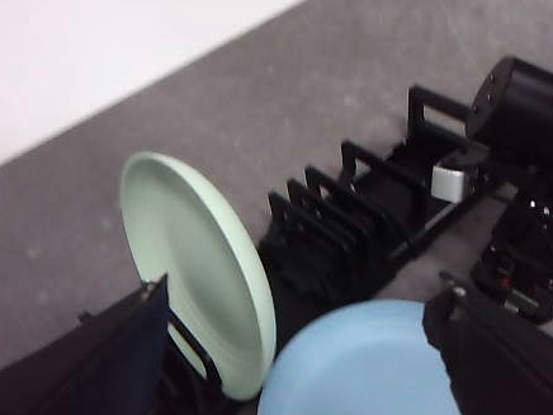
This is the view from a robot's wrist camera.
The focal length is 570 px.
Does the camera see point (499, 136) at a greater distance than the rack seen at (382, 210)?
No
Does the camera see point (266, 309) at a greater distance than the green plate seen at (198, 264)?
No
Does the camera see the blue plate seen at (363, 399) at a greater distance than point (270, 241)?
No
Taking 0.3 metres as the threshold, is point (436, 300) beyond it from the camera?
No
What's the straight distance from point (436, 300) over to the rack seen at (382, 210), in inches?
14.4 inches
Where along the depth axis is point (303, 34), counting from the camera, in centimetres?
90.1 centimetres
